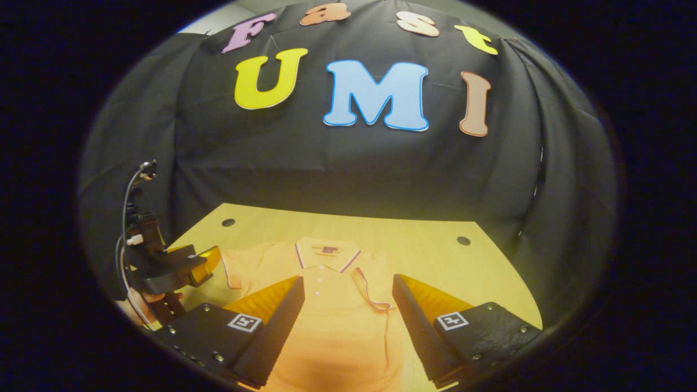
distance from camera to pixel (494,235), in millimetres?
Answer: Roughly 628 mm.
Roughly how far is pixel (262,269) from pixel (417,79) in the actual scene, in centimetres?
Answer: 80.3 cm
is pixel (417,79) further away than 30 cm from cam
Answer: Yes.
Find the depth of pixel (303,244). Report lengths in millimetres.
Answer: Its depth is about 476 mm.
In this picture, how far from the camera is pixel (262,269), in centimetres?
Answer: 37.5 cm from the camera.
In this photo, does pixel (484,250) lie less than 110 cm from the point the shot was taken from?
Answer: Yes.
